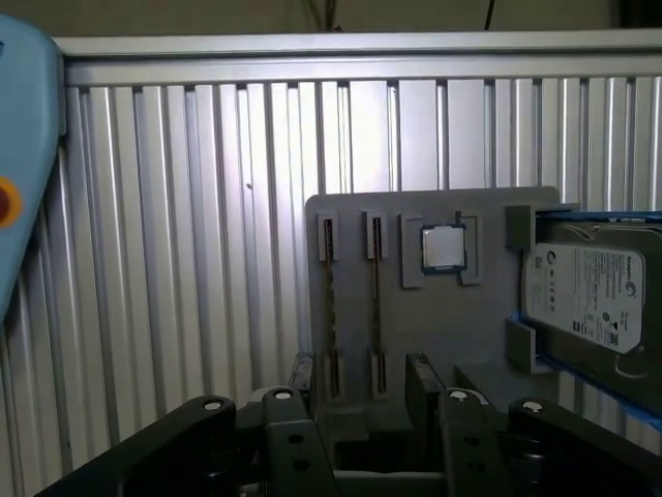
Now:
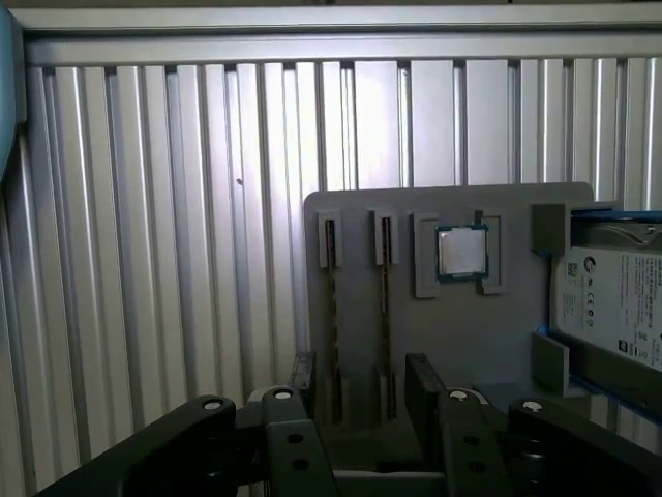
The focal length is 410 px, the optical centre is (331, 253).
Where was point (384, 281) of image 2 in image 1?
[375, 273]
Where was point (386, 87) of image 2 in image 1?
[377, 103]
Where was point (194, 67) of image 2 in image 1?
[210, 87]
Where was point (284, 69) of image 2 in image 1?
[288, 88]
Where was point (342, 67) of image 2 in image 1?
[339, 86]
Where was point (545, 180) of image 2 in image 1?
[518, 184]
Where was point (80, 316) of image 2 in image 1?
[110, 304]
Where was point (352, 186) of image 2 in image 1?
[347, 190]
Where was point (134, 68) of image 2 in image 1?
[158, 88]
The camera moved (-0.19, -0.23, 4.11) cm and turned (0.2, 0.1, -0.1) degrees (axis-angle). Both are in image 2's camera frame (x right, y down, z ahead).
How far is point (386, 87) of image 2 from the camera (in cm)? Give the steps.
In image 1: (377, 103)
Lens distortion: small
Corrected for the turn = (377, 103) rotated by (-0.2, -0.1, 0.1) degrees = (376, 105)
Shift in y = 105 - 87 = 18 px
Pixels from centre = 105 - 253 = -148 px
Depth = (focal length * move down - pixels from centre * move ahead) / shift = (410 * (-0.23) - (-148) * 4.11) / 18 = (-94.3 - (-608.28)) / 18 = 513.98 / 18 = 28.6 cm
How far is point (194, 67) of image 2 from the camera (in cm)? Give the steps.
In image 1: (210, 87)
Lens distortion: small
Corrected for the turn = (210, 87) rotated by (-0.2, -0.1, 0.1) degrees = (210, 88)
Shift in y = 88 - 67 = 21 px
Pixels from centre = 88 - 253 = -165 px
Depth = (focal length * move down - pixels from centre * move ahead) / shift = (410 * (-0.23) - (-165) * 4.11) / 21 = (-94.3 - (-678.15)) / 21 = 583.85 / 21 = 27.8 cm
